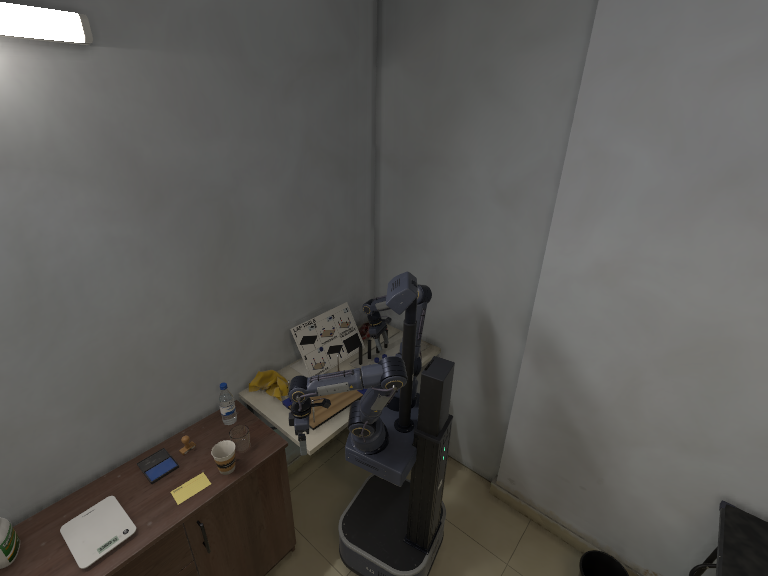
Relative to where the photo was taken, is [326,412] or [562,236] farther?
[326,412]

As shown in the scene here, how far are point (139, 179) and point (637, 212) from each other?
1.816 metres

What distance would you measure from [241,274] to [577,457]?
1874mm

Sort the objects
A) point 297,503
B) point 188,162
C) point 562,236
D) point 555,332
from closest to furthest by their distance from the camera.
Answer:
1. point 188,162
2. point 562,236
3. point 555,332
4. point 297,503

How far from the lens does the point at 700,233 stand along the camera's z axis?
136.7 cm

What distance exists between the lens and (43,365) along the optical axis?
4.336 ft

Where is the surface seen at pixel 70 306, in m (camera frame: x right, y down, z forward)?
(-1.066, 0.063, 1.331)

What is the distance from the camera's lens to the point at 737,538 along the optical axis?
144.3 centimetres

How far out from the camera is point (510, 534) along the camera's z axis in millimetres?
2201

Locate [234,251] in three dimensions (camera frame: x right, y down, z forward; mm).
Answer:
(-668, -163, 1748)

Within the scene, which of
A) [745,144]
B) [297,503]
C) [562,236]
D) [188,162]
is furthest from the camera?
[297,503]

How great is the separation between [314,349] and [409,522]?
963mm

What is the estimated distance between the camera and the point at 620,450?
1807 mm

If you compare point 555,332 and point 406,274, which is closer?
point 406,274

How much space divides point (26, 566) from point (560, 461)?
2212mm

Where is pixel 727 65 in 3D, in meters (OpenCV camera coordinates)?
(1.049, -0.680, 1.196)

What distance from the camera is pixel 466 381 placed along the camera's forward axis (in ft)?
7.750

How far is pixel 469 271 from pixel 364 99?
1070 mm

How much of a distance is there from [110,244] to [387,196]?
4.611ft

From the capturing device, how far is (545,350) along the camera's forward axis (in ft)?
6.203

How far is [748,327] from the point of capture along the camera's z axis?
136.4cm

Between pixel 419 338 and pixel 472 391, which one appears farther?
pixel 472 391

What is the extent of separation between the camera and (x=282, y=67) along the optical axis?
5.466 ft
